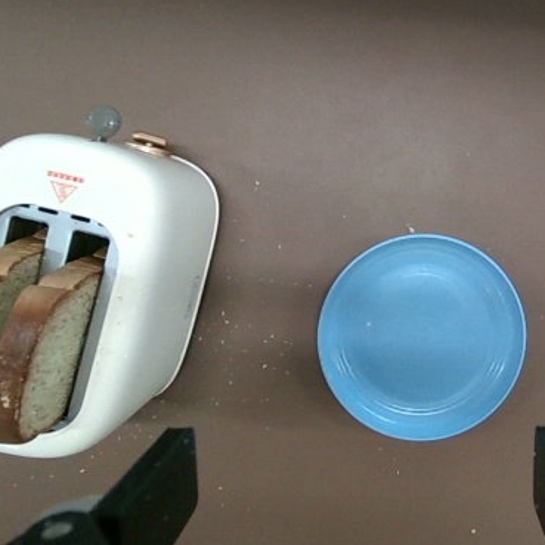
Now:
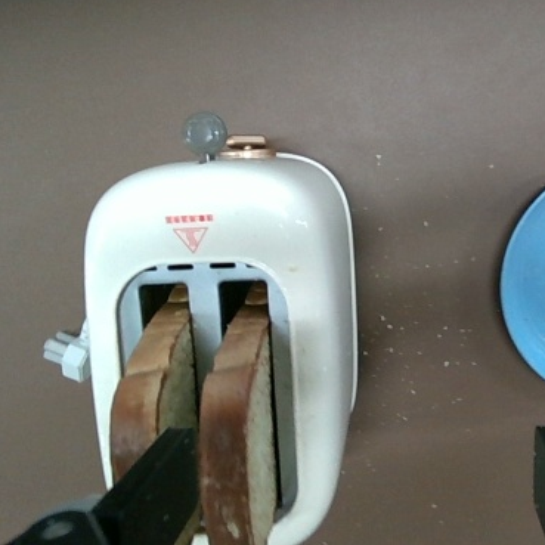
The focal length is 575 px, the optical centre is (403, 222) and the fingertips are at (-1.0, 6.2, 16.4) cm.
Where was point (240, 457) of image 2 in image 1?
[29, 348]
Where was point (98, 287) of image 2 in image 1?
out of view
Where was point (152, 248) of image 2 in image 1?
[30, 191]
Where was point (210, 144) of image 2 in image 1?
[104, 129]
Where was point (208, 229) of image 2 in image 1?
[77, 188]
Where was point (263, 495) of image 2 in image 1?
[46, 396]
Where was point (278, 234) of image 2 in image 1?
[129, 207]
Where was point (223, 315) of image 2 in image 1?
[69, 256]
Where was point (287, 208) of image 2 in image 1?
[142, 190]
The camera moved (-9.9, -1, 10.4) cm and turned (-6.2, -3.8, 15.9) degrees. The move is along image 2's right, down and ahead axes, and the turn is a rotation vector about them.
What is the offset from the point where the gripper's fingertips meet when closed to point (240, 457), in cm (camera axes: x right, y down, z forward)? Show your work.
Same point in image 1: (29, 348)
Lens distortion: small
Corrected for the turn = (29, 348) rotated by (6.2, 3.8, -15.9) degrees = (126, 367)
Shift in x = 126 - 240 = -114 px
Pixels from centre = 126 - 403 = -277 px
Depth = (focal length * move right - pixels from centre * move ahead) / shift = (575 * (-9.9) - (-277) * 10.4) / (-114) = (-5692.5 - (-2880.8)) / (-114) = -2811.7 / (-114) = 24.7 cm
Right of the camera: about -7.1 cm
Down from the camera: about 10.2 cm
From the fingertips = (right, down, depth) - fingertips = (-7.1, 10.2, 24.7) - (-1.0, 6.2, 16.4) = (-6.1, 4.0, 8.3) cm
Between the fingers? no
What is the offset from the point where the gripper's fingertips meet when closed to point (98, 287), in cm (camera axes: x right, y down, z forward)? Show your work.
Same point in image 1: out of view, so can't triangulate
Depth by eye: about 29.1 cm
Right of the camera: about -15.6 cm
Down from the camera: about 3.3 cm
From the fingertips = (right, down, depth) - fingertips = (-15.6, 3.3, 29.1) - (-1.0, 6.2, 16.4) = (-14.6, -2.9, 12.7) cm
Between the fingers? no
